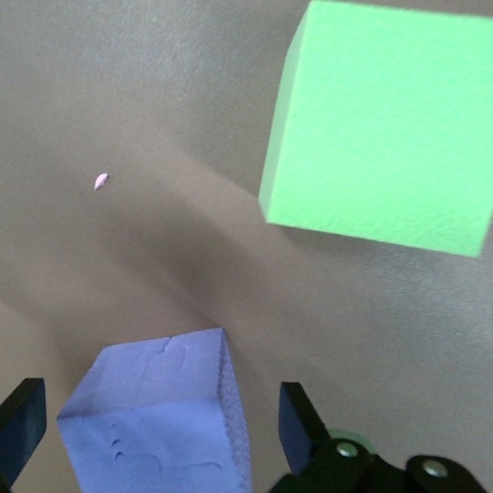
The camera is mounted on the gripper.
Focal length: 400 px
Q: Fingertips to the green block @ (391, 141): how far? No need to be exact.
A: 13 centimetres
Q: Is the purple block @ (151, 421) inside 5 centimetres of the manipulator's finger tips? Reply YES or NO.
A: YES
